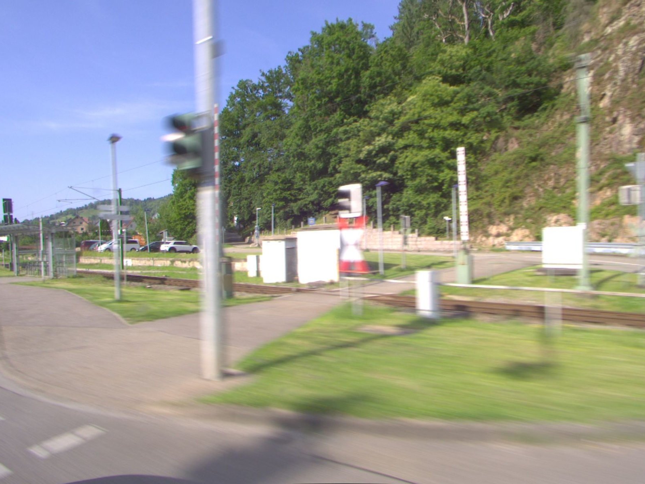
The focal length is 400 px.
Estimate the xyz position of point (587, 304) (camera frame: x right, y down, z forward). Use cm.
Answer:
(811, 185, 1172)

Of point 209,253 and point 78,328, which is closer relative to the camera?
point 209,253

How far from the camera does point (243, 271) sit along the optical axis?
29.5m

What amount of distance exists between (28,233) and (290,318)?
22.3 m

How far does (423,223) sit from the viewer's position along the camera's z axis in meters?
42.5

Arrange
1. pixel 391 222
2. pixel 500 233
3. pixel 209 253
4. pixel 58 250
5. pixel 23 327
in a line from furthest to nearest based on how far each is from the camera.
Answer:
pixel 391 222 > pixel 500 233 > pixel 58 250 > pixel 23 327 > pixel 209 253

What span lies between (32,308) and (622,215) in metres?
33.9

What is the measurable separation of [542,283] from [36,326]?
15406 mm

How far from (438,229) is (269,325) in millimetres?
34235

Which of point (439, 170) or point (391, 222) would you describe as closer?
point (439, 170)

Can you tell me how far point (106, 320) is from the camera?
878 cm

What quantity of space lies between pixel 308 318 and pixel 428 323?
3.16 meters

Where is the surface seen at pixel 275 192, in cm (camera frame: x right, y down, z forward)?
(-752, -770, 6445)

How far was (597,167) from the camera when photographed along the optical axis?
32.4 m

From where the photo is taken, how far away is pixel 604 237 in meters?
28.4

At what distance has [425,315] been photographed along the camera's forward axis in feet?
25.5

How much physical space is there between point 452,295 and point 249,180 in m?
64.9

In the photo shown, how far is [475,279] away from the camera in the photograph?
17.5 meters

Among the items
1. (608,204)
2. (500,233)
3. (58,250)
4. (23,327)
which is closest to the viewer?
(23,327)

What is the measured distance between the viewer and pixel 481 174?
4013cm

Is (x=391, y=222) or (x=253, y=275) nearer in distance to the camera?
(x=253, y=275)

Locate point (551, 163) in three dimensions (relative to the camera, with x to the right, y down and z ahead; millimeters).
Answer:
(21502, -7119, 36310)

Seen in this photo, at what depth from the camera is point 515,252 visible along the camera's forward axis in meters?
32.6
